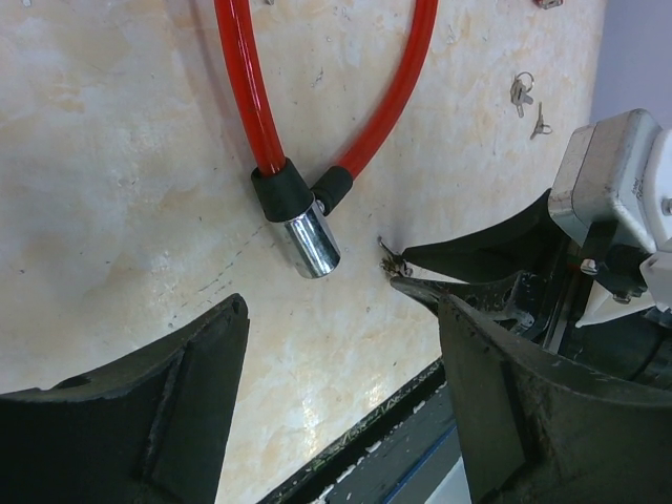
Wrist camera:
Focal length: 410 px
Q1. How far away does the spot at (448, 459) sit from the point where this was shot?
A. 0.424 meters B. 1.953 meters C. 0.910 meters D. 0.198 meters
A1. A

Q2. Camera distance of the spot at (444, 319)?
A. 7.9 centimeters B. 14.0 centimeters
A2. B

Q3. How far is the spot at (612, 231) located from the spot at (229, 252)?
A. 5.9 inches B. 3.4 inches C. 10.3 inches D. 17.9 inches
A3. A

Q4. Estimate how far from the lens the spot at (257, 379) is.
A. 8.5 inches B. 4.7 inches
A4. A

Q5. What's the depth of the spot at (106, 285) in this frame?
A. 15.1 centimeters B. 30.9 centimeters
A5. A

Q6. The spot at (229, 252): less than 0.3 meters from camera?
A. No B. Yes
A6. B

